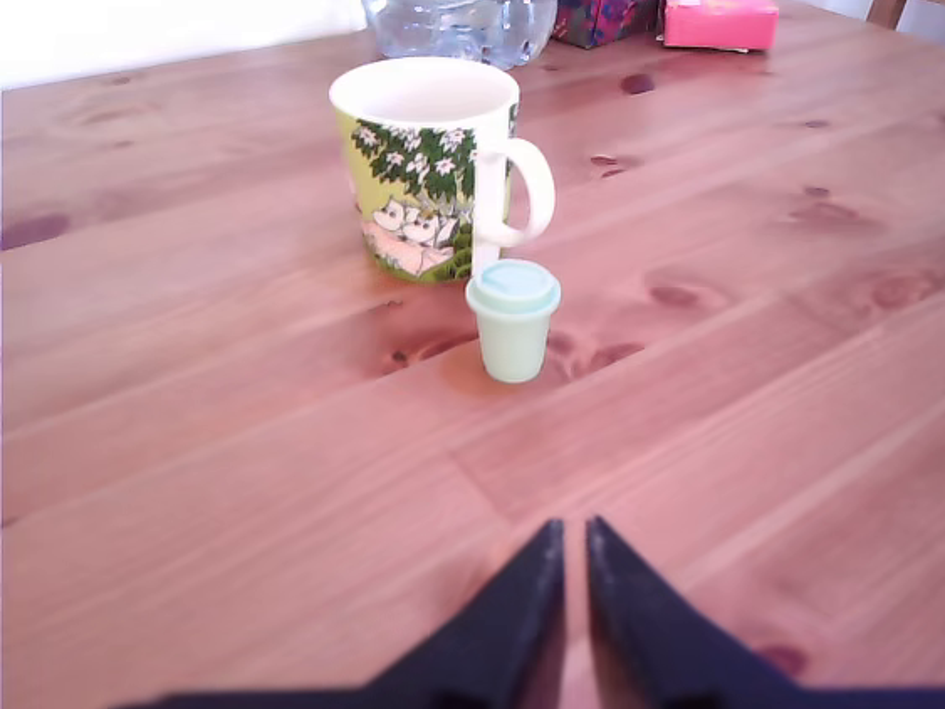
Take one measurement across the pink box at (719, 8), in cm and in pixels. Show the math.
True size ≈ 9.3 cm
Edge pixels: (663, 8), (777, 8)
Size in the image = 777 - 663 = 114 px
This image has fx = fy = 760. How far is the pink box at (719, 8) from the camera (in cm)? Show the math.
Depth = focal length · true size / size in the image = 760 · 9.3 / 114 = 62.0 cm
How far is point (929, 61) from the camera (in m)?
0.643
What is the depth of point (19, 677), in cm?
20.9
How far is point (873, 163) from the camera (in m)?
0.484
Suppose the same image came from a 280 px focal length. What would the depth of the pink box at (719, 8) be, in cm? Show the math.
Depth = focal length · true size / size in the image = 280 · 9.3 / 114 = 22.8 cm
